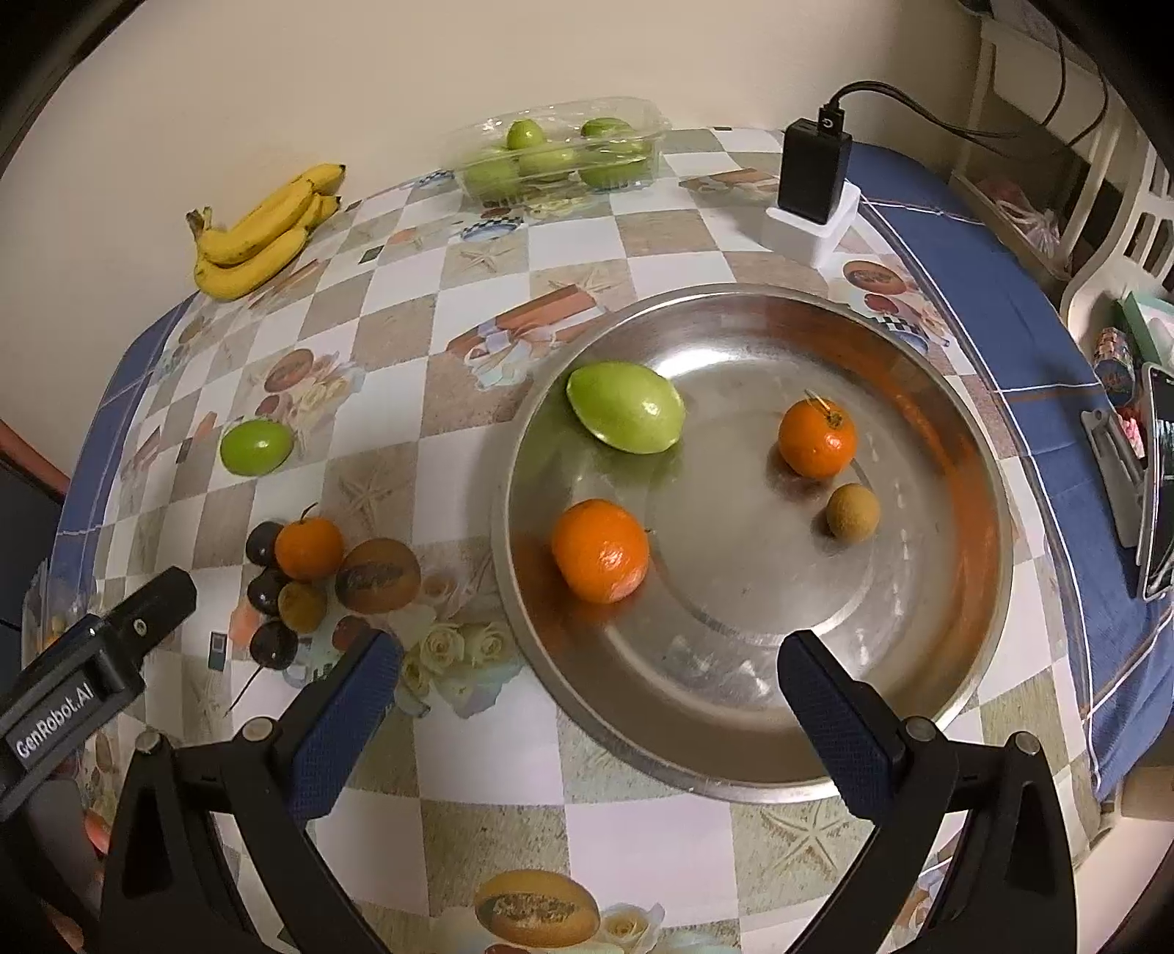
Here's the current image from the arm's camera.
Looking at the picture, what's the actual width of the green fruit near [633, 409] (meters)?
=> Somewhere near 0.052 m.
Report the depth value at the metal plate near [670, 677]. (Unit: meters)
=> The camera is 0.171 m from the metal plate near [670, 677].
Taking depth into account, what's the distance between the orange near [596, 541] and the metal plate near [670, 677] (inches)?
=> About 2.6 in, straight-line.
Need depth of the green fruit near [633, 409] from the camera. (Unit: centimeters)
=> 18.5 cm, roughly.
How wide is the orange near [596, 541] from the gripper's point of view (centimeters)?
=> I'd say 3.4 cm.
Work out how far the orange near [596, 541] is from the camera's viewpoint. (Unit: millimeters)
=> I'd say 162 mm.
